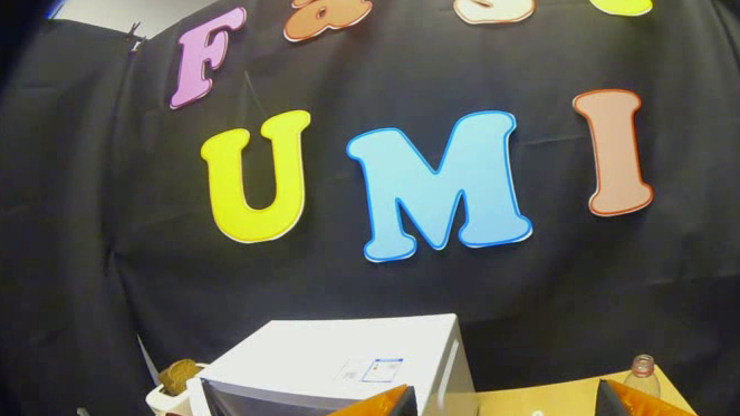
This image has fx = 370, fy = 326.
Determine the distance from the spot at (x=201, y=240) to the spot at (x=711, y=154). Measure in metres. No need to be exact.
About 1.22 metres apart.

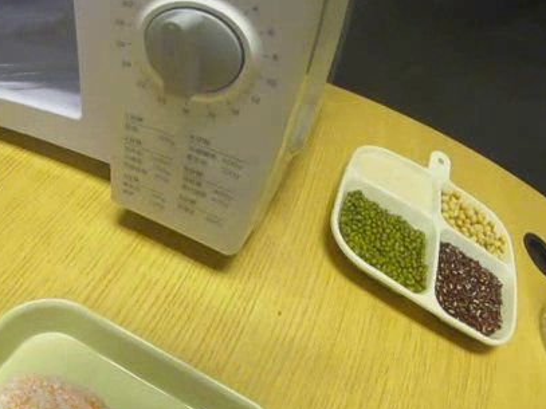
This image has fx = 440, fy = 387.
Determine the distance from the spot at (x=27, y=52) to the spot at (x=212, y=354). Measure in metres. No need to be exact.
About 0.27 metres apart.

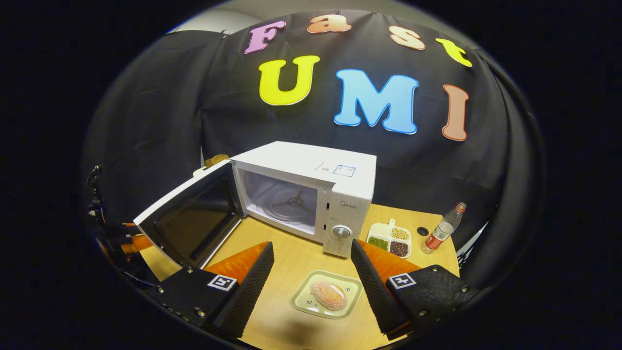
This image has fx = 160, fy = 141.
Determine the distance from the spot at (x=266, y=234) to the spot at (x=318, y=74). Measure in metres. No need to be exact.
About 0.74 metres apart.

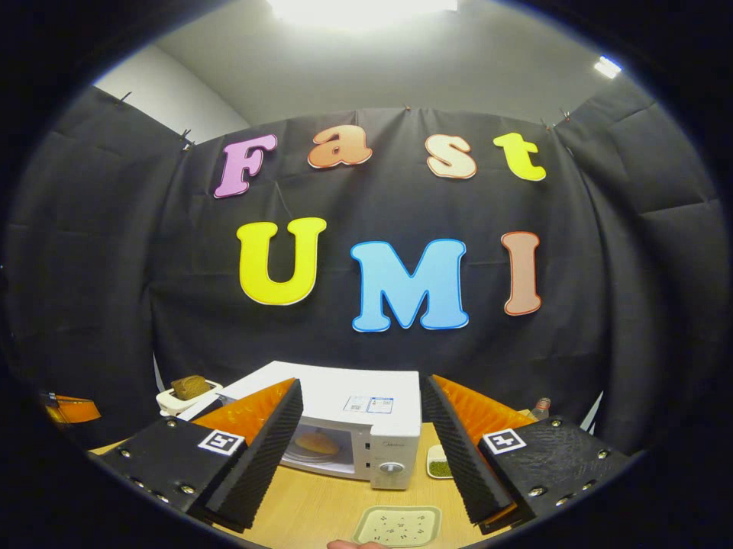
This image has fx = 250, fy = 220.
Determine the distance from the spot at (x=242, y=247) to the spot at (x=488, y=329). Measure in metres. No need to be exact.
About 0.85 metres apart.

